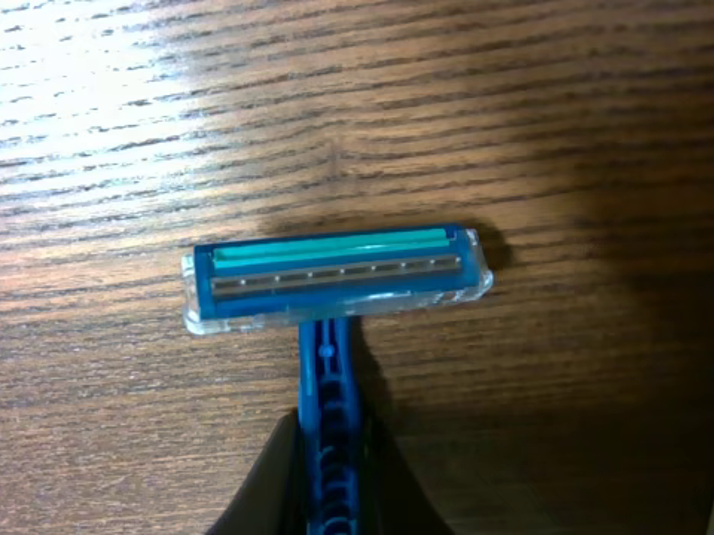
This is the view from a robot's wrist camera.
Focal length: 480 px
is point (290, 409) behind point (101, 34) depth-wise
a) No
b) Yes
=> b
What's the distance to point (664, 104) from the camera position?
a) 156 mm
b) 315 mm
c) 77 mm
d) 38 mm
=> c
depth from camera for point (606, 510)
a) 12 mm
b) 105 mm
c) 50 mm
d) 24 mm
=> b
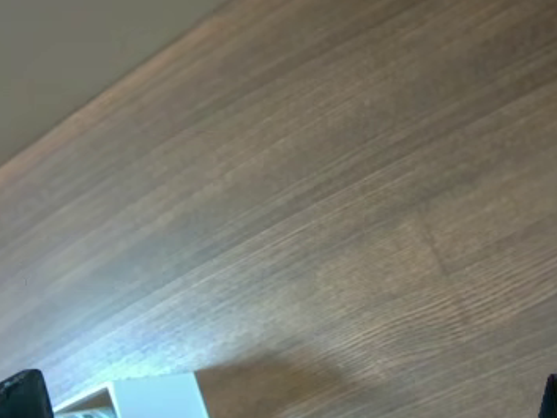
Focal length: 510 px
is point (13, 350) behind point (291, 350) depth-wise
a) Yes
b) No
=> a
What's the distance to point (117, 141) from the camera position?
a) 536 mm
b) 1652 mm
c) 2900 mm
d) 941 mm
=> a
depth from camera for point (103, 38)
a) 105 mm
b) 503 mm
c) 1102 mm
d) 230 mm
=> b
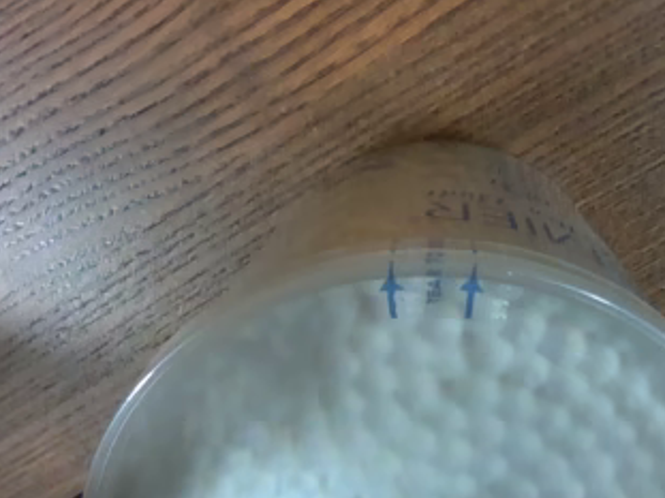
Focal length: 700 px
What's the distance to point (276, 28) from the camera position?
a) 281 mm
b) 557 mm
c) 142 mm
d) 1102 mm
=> c
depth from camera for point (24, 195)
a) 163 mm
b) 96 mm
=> a
